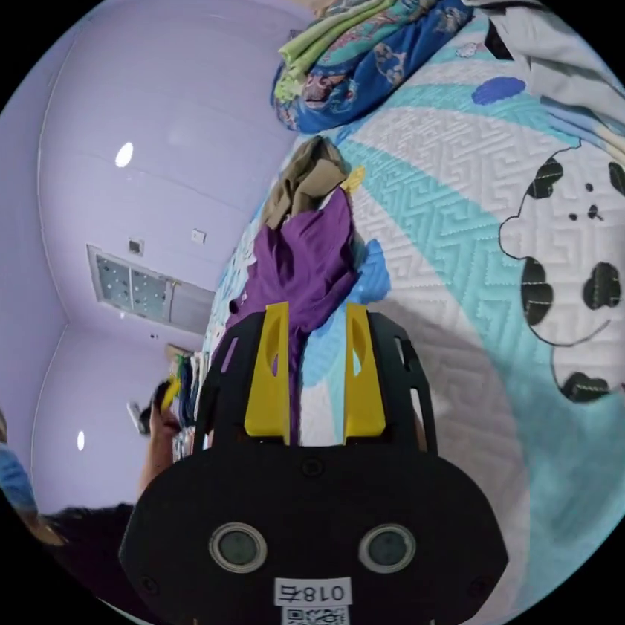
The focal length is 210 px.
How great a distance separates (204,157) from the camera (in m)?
1.036

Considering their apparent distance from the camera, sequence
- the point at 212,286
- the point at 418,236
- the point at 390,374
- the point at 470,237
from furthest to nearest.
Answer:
the point at 212,286 → the point at 418,236 → the point at 470,237 → the point at 390,374

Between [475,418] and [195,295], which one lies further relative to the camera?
[195,295]

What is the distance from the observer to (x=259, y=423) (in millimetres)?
62

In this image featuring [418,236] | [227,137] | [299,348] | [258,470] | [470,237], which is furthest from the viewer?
[227,137]

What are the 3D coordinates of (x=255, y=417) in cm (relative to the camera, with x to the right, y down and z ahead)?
(-1.9, 3.5, 6.4)

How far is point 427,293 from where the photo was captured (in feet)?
0.461

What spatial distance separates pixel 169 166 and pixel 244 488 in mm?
1711

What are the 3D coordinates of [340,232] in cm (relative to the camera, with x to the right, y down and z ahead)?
(3.7, -10.4, 26.0)

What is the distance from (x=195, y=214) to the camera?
52.66 inches

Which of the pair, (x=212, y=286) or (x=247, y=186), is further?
(x=212, y=286)

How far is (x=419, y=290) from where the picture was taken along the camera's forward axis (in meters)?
0.148

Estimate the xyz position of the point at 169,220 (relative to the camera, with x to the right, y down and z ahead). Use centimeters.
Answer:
(-112.9, -71.2, 132.8)

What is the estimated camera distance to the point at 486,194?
0.108 meters

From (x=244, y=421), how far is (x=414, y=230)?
19.0cm

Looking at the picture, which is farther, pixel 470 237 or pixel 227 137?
pixel 227 137

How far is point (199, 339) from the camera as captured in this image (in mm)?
2625

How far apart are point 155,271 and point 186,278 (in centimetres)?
34.0

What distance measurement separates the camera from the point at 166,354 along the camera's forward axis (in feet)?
9.038

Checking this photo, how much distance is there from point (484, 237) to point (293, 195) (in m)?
0.347

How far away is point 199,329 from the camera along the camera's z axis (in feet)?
8.167

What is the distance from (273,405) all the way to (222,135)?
5.036 feet

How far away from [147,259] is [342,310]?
83.85 inches
